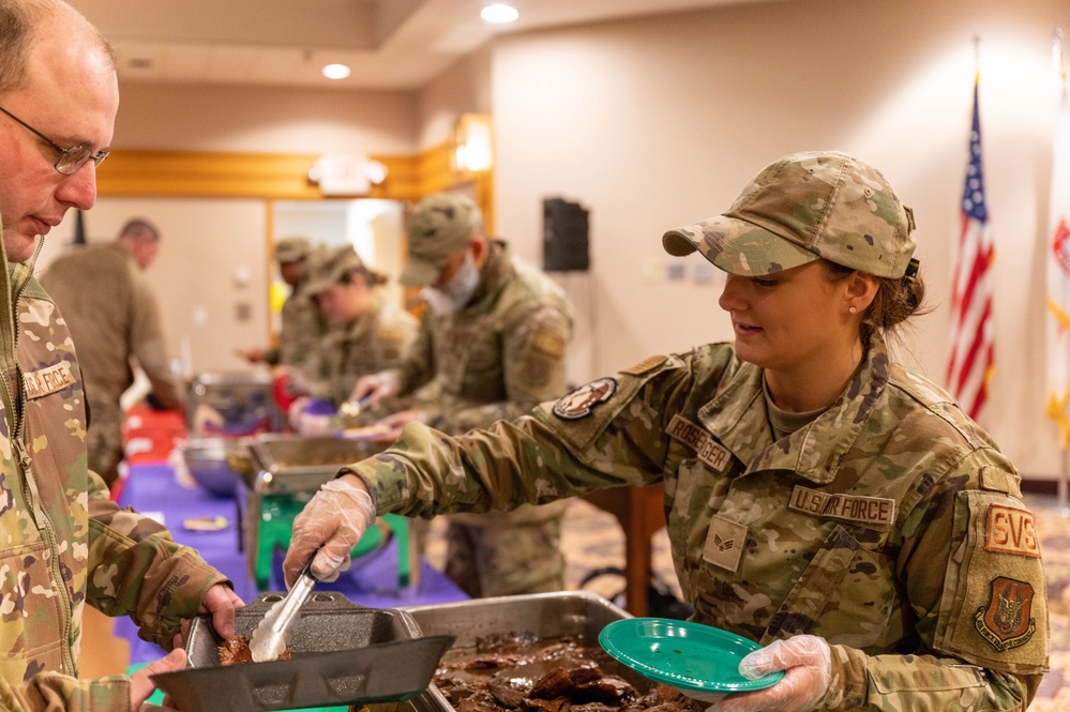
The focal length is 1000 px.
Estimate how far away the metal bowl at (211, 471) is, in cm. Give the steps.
Endpoints: (213, 437), (213, 496)
Physical size ≈ 18.3 cm
Size in the image = 496 - 437 = 59 px
Distance = focal length * physical size / size in the image = 1000 * 18.3 / 59 = 310.2 cm
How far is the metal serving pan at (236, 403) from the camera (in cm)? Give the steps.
Endpoints: (187, 417), (286, 415)
Physical size ≈ 39.6 cm
Size in the image = sqrt((286 - 187)^2 + (417 - 415)^2) = 99 px
Distance = focal length * physical size / size in the image = 1000 * 39.6 / 99 = 400.0 cm
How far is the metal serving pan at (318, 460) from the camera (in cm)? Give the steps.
Endpoints: (249, 446), (387, 446)
Physical size ≈ 35.3 cm
Size in the image = 387 - 249 = 138 px
Distance = focal length * physical size / size in the image = 1000 * 35.3 / 138 = 255.8 cm
